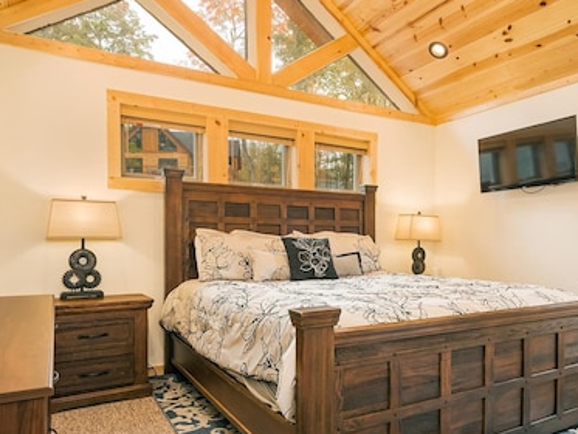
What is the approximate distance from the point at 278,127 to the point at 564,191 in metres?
2.62

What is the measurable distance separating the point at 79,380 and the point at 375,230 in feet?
9.88

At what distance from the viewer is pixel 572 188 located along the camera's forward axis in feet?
12.2

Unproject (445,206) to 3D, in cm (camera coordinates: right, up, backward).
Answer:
(178, 11, -501)

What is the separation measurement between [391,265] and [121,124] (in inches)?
117

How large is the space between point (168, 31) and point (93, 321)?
2.49 m

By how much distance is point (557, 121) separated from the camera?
12.2 feet

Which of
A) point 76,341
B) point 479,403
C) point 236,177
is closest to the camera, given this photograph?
point 479,403

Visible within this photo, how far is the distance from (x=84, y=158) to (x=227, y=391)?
2.17 metres

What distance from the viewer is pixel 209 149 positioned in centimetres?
401

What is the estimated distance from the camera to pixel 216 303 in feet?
8.68

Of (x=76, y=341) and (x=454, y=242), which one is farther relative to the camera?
(x=454, y=242)

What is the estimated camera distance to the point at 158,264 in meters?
3.74

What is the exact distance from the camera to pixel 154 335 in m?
3.69

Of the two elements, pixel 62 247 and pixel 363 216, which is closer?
pixel 62 247

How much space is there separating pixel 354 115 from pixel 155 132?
2008 mm

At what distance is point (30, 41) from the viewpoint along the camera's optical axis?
3452mm

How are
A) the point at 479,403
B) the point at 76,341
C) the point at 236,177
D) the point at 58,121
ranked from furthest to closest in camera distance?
the point at 236,177 > the point at 58,121 > the point at 76,341 > the point at 479,403

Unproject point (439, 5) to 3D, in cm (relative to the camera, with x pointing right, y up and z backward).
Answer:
(134, 187, -400)

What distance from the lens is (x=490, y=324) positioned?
2.14 metres

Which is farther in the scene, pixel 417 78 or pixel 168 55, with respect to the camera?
pixel 417 78

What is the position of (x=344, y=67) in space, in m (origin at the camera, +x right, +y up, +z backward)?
(0.61, 1.58, -4.82)

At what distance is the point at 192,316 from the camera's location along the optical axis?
2.96m
